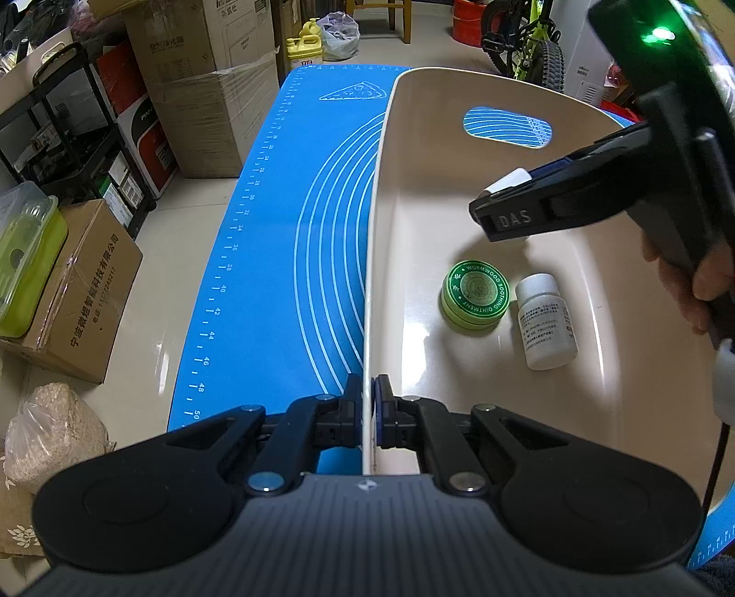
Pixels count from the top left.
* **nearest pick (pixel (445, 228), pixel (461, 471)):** pixel (461, 471)
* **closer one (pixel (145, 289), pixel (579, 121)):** pixel (579, 121)
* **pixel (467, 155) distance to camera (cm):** 27.3
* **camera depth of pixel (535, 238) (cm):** 28.2
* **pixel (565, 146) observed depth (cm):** 24.5
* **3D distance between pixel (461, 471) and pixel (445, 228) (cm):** 24.7
